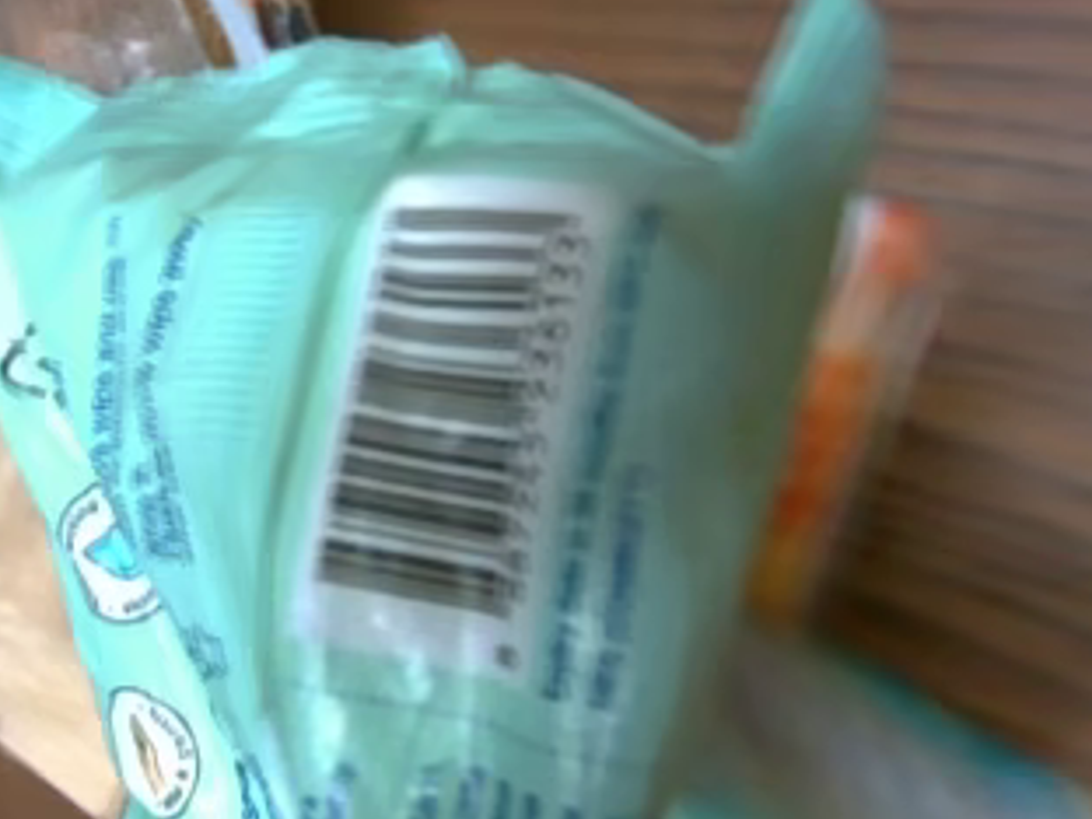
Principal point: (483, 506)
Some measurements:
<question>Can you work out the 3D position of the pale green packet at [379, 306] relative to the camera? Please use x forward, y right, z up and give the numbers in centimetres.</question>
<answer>(7.2, -0.7, 1.3)</answer>
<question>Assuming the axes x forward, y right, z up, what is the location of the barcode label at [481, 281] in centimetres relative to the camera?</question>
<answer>(7.0, 0.0, 1.4)</answer>
